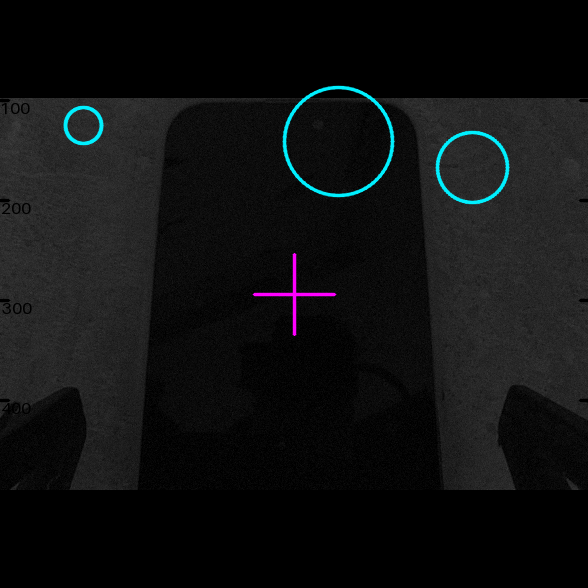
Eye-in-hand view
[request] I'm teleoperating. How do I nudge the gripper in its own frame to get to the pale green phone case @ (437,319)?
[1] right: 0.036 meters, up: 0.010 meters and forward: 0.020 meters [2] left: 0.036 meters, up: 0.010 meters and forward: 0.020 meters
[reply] [1]
